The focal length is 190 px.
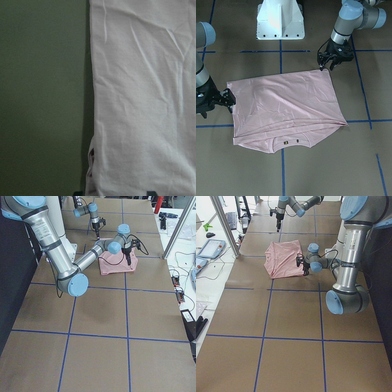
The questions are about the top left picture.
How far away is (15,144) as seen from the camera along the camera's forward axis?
0.163m

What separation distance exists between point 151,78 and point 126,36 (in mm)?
49

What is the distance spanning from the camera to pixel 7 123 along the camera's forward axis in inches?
6.49

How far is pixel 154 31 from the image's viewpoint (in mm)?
198

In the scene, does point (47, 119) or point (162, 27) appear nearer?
point (47, 119)

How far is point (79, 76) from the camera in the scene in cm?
18.1

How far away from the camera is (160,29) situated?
7.86 inches

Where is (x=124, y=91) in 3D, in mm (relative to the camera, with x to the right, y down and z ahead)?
(25, -6, 183)

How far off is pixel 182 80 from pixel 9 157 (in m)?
0.178

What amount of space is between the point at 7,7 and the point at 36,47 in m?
0.048

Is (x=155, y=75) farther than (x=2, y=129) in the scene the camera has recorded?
Yes

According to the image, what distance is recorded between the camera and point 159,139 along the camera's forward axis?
18.1 cm

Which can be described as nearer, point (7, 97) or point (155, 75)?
point (7, 97)

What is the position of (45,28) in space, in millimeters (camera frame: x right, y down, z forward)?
(-51, -67, 184)

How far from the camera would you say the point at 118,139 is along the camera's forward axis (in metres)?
0.174

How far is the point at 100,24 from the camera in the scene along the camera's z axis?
0.625 ft

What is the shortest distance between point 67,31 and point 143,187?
0.538ft

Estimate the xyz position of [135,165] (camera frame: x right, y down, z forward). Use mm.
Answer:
(34, 62, 174)

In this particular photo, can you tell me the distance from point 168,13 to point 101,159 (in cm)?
16.8

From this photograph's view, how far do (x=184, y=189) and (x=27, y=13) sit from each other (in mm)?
225

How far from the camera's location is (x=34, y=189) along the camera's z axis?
160 millimetres
